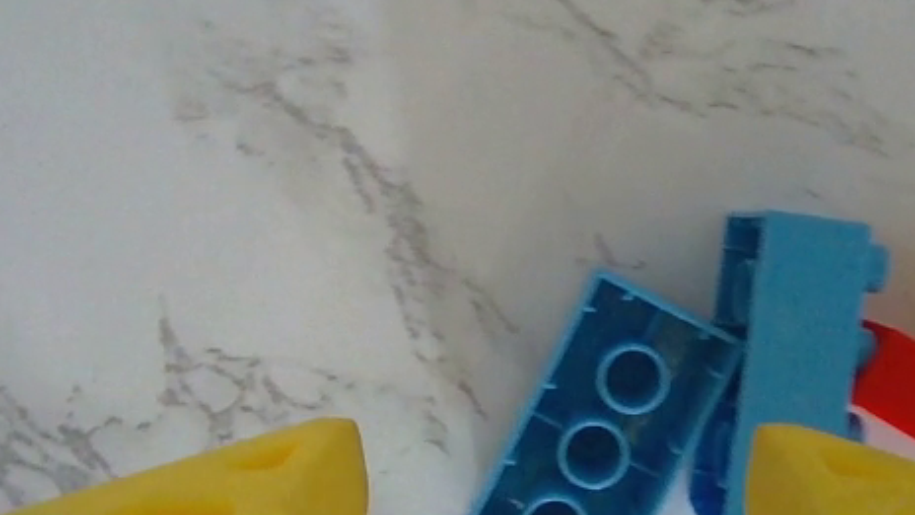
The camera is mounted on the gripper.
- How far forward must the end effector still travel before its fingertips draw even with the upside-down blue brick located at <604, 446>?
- 4.0 cm.
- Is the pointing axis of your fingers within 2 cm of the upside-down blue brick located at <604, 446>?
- Nope.
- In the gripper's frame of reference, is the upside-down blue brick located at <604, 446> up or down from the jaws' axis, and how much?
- Down: 3.9 cm.
